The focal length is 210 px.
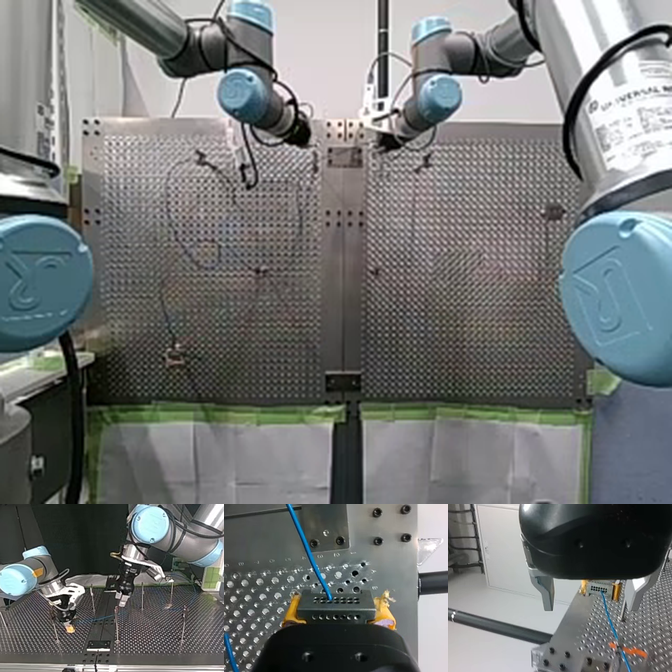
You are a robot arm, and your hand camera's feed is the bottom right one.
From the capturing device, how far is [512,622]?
151.5 centimetres

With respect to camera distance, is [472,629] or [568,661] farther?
[472,629]

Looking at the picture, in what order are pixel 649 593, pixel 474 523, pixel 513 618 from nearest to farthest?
pixel 649 593 → pixel 513 618 → pixel 474 523

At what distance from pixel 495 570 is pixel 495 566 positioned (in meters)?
0.046

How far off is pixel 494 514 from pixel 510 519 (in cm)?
12.6

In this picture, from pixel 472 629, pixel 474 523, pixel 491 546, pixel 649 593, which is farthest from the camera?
pixel 474 523

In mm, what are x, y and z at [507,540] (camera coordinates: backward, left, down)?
(-1640, 395, -354)

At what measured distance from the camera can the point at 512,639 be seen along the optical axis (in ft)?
4.505

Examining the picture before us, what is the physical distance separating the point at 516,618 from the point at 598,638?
1193 mm

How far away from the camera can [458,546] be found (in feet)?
6.651

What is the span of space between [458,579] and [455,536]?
0.381 metres

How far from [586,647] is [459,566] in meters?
1.938

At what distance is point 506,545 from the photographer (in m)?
1.661

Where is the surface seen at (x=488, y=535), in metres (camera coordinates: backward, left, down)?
(-1.672, 0.538, -0.396)

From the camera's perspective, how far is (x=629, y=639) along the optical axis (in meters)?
0.437

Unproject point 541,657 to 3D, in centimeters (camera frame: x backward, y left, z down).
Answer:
(-38.7, 3.4, 12.7)

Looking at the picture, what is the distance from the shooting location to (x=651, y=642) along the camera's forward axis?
43.2 centimetres

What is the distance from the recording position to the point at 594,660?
1.249 feet

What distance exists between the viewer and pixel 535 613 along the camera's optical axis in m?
1.619

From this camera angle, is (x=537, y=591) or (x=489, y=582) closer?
(x=537, y=591)

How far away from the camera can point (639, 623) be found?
484 mm

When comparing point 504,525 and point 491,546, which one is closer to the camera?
point 504,525

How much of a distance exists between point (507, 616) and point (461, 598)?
0.465m
